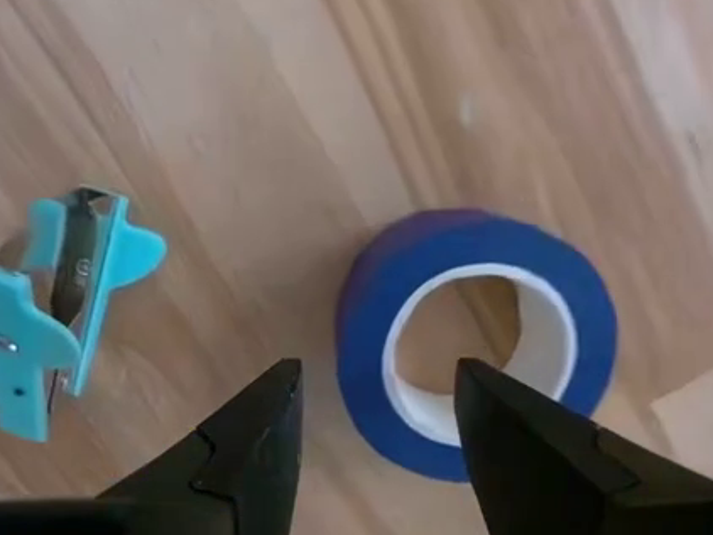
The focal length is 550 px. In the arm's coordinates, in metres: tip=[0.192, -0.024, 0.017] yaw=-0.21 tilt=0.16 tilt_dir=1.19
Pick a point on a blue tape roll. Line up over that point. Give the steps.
Blue tape roll: pixel (443, 245)
Where the gripper would land: (385, 363)
Offset right in the image ≈ 0.012 m
Offset up in the image ≈ 0.026 m
Image right, in the arm's axes = (cos(yaw), sin(yaw)) = (cos(-0.21), sin(-0.21)) = (0.978, -0.208)
Image up, in the arm's axes = (-sin(yaw), cos(yaw)) = (0.208, 0.978)
Move = offset right × image right + offset up × image up = 0.012 × (0.978, -0.208) + 0.026 × (0.208, 0.978) = (0.017, 0.023) m
Target = tip + move = (0.192, -0.024) + (0.017, 0.023) = (0.209, -0.001) m
Distance to move = √(0.017² + 0.023²) = 0.029 m
Already lined up (within 0.02 m)? 0.029 ≥ 0.02, so no
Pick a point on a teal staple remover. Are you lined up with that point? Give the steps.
Teal staple remover: pixel (90, 250)
Where the gripper would land: (385, 363)
Offset right in the image ≈ -0.068 m
Offset up in the image ≈ 0.022 m
Image right, in the arm's axes = (cos(yaw), sin(yaw)) = (cos(-0.21), sin(-0.21)) = (0.978, -0.208)
Image up, in the arm's axes = (-sin(yaw), cos(yaw)) = (0.208, 0.978)
Move = offset right × image right + offset up × image up = -0.068 × (0.978, -0.208) + 0.022 × (0.208, 0.978) = (-0.062, 0.036) m
Target = tip + move = (0.192, -0.024) + (-0.062, 0.036) = (0.130, 0.012) m
Distance to move = √((-0.062)² + 0.036²) = 0.072 m
Lined up (within 0.02 m)? 0.072 ≥ 0.02, so no
